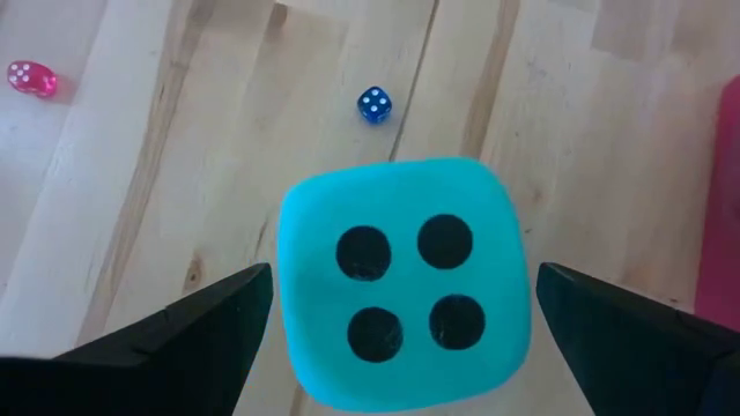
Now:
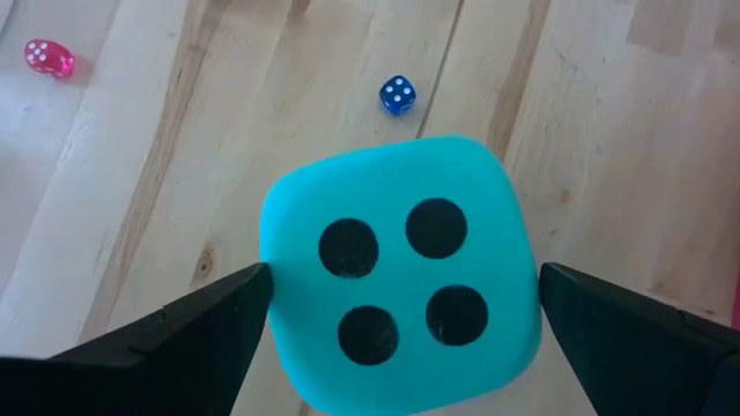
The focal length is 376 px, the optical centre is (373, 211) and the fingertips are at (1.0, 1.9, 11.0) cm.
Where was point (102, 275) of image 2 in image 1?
[95, 284]
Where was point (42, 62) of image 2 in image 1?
[25, 83]
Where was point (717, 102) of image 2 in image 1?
[676, 103]
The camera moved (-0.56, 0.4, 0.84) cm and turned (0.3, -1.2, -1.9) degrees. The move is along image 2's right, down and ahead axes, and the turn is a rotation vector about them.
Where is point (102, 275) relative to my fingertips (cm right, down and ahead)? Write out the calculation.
In image 1: (95, 284)
Lens distortion: small
Corrected for the turn = (95, 284) rotated by (-0.3, 1.2, 1.9) degrees = (104, 276)
Parallax in x = 104 - 102 = 2 px, too small to triangulate
Depth ≈ 18.6 cm
Right of the camera ≈ -13.6 cm
Down from the camera ≈ 3.2 cm
Offset = (right, down, depth) - fingertips = (-13.6, 3.2, 18.6) - (1.0, 1.9, 11.0) = (-14.6, 1.3, 7.6) cm
Between the fingers? no
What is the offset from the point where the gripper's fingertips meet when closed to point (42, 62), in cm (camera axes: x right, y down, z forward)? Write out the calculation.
In image 1: (25, 83)
Lens distortion: small
Corrected for the turn = (25, 83) rotated by (-0.3, 1.2, 1.9) degrees = (44, 76)
Parallax in y = 76 - 62 = 14 px
Pixels from centre = 76 - 211 = -135 px
Depth = (focal length · move down - pixels from centre · move ahead) / parallax = (376 · 0.4 - (-135) · 0.84) / 14 = (150.4 - (-113.4)) / 14 = 263.8 / 14 = 18.8 cm
Right of the camera ≈ -16.8 cm
Down from the camera ≈ -7.5 cm
Offset = (right, down, depth) - fingertips = (-16.8, -7.5, 18.8) - (1.0, 1.9, 11.0) = (-17.8, -9.4, 7.8) cm
Between the fingers? no
